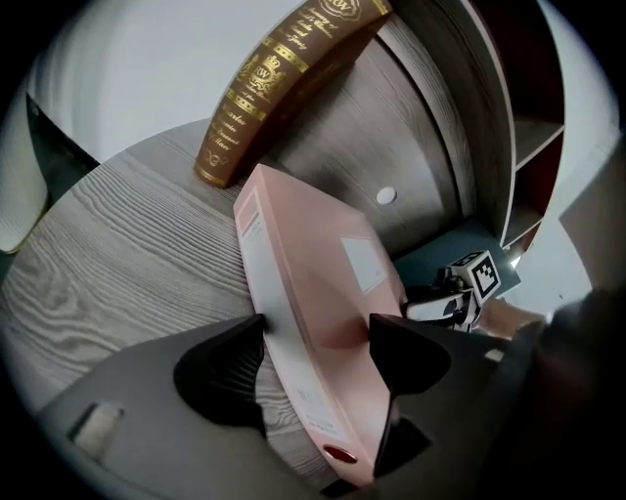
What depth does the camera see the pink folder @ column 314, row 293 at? Around 0.08 m
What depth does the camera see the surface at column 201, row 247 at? Around 0.10 m
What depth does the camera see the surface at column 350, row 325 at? Around 0.08 m
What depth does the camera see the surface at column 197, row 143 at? Around 0.13 m
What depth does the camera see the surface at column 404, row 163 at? Around 0.26 m
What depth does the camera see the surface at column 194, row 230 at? Around 0.10 m
